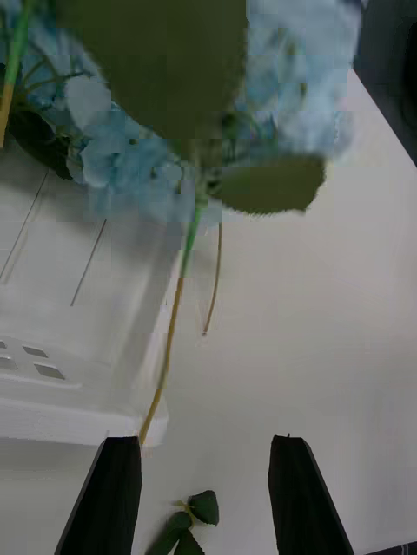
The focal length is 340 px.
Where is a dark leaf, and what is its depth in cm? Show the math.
Location: (173, 531)
Opposite edges: (162, 530), (176, 542)
Span in the image = sqrt((176 - 162)^2 + (542 - 530)^2) = 18 px
Real span: about 1.7 cm
Depth = focal length * real span / span in the image = 340 * 1.7 / 18 = 32.1 cm
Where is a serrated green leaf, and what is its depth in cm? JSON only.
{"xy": [206, 507], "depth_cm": 34.2}
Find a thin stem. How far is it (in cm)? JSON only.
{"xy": [216, 280], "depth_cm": 35.9}
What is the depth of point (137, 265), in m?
0.290
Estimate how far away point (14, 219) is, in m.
0.232
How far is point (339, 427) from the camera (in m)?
0.514
